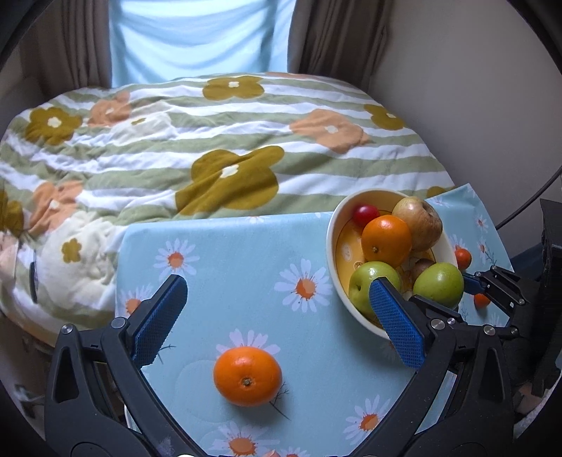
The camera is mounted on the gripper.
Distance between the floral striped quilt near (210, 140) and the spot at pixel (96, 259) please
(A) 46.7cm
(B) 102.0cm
(A) 46.7cm
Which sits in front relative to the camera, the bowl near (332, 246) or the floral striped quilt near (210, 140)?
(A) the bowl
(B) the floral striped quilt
(A) the bowl
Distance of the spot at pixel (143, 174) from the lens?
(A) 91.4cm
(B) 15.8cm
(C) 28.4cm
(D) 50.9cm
(D) 50.9cm
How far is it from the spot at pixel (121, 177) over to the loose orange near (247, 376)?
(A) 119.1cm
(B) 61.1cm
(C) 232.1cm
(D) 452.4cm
(B) 61.1cm
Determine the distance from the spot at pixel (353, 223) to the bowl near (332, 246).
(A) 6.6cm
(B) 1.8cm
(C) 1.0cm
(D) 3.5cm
(A) 6.6cm
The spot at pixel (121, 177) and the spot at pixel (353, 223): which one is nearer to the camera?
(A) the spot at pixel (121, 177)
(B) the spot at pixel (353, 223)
(B) the spot at pixel (353, 223)
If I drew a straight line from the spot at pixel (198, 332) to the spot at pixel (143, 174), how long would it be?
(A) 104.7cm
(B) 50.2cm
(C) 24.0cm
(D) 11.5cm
(B) 50.2cm
